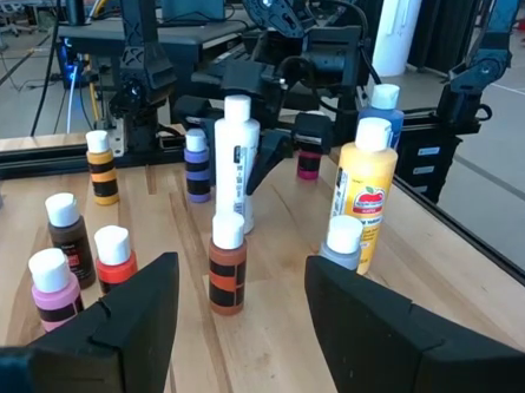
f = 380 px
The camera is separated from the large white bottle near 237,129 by sixteen inches.
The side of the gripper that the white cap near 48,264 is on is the left.
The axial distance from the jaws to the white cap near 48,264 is six inches.
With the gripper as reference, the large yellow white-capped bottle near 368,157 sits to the right.
